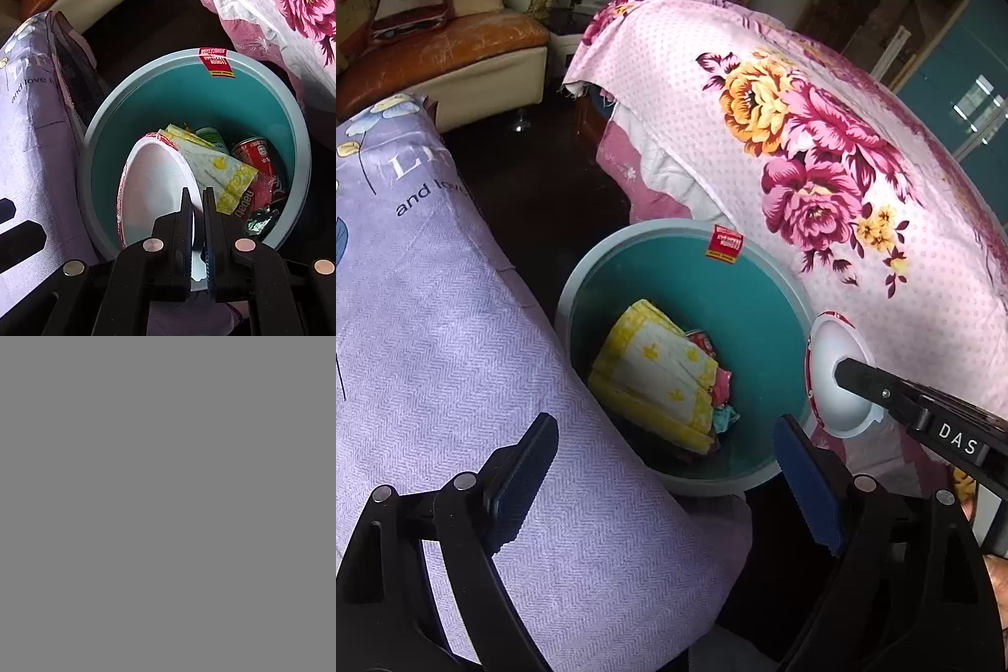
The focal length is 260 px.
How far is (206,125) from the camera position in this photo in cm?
35.2

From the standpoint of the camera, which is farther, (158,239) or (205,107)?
(205,107)

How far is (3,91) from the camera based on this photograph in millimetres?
343

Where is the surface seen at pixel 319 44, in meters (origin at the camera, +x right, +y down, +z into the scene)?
(0.148, -0.119, 0.197)

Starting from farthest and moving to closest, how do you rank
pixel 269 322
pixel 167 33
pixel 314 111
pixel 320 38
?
1. pixel 167 33
2. pixel 314 111
3. pixel 320 38
4. pixel 269 322

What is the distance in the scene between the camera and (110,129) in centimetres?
29.2

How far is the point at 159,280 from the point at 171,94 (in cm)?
25.8

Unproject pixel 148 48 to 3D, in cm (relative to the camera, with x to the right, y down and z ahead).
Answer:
(-8.8, -48.0, 94.9)

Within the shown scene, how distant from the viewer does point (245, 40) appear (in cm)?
44.9

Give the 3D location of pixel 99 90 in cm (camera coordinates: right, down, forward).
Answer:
(-19.7, -21.2, 67.3)

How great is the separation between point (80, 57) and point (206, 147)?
1.509ft

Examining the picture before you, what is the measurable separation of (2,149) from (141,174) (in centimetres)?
25.5

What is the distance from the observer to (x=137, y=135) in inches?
12.43

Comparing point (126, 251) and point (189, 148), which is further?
point (189, 148)

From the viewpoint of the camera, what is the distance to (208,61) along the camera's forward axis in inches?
9.51

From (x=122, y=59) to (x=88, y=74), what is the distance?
1.392ft

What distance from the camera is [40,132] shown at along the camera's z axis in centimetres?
25.6

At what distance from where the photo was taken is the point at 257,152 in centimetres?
32.5

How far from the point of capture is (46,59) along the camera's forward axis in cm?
34.5

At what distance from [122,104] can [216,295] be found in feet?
0.828

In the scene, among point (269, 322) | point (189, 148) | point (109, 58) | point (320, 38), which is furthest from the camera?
point (109, 58)

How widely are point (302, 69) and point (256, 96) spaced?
10.7 cm

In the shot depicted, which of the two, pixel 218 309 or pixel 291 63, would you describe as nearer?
pixel 218 309
